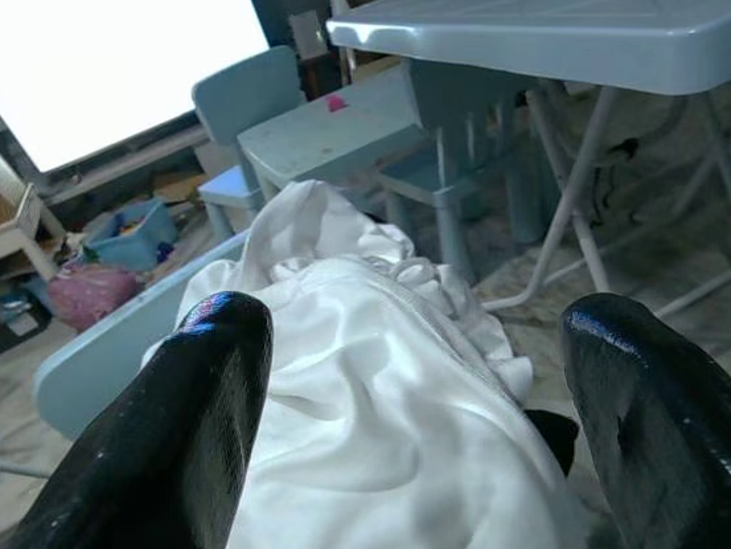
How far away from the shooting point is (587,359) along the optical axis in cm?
9.0

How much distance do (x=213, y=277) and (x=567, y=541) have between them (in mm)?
262

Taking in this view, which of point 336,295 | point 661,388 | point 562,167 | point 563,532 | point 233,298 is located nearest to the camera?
point 661,388

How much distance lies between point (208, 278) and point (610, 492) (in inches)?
12.49

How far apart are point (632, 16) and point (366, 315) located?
0.323 m

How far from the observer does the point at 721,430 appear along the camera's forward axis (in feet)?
0.194

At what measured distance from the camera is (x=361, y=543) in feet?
0.671

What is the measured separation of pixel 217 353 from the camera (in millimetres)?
76

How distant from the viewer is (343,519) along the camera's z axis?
0.691 ft

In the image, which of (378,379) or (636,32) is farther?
(636,32)

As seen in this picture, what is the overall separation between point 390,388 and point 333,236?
222mm

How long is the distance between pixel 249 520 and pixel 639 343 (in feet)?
0.651

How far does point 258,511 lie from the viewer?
225 mm

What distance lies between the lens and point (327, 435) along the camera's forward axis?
229 mm

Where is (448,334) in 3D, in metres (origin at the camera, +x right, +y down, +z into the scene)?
(0.040, 0.029, 0.258)

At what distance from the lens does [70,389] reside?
45.5 centimetres

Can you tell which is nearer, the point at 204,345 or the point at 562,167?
the point at 204,345

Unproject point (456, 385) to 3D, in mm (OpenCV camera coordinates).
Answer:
(40, 49, 231)

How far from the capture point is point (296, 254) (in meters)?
0.408

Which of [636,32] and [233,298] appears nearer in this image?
[233,298]

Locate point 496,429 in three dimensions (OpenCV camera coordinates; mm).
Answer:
(54, 63, 215)

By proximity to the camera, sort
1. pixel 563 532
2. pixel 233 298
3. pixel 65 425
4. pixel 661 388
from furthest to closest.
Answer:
pixel 65 425 → pixel 563 532 → pixel 233 298 → pixel 661 388

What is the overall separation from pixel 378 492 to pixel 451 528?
1.24 inches
